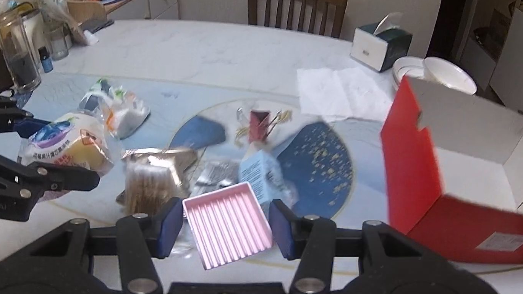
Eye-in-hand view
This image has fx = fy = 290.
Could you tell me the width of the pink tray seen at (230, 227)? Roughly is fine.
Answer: about 4 centimeters
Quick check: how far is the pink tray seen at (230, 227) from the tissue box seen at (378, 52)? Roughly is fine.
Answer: about 54 centimeters
